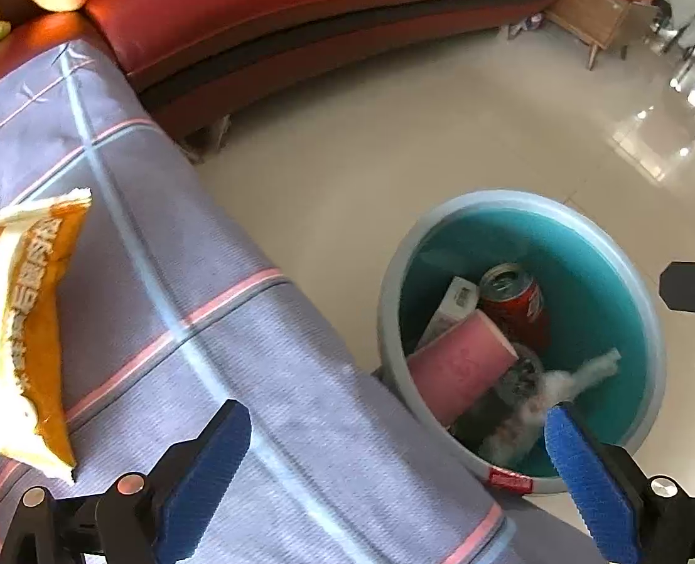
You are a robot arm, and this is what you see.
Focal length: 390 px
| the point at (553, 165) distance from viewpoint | 95 centimetres |
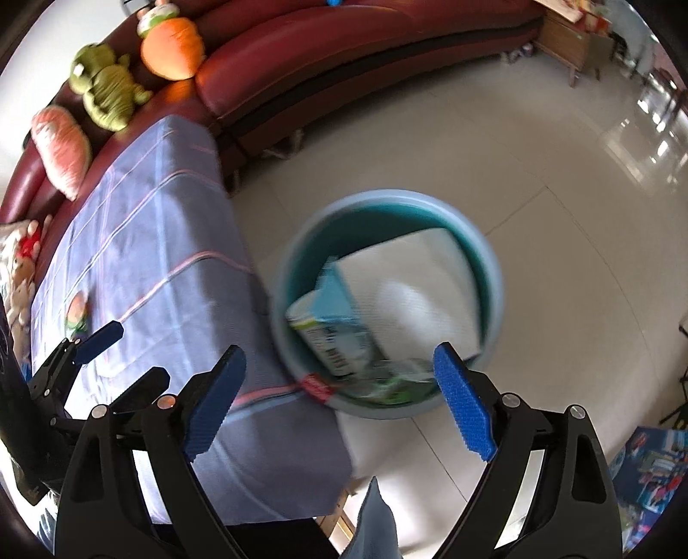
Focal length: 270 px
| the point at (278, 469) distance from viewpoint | 16 centimetres |
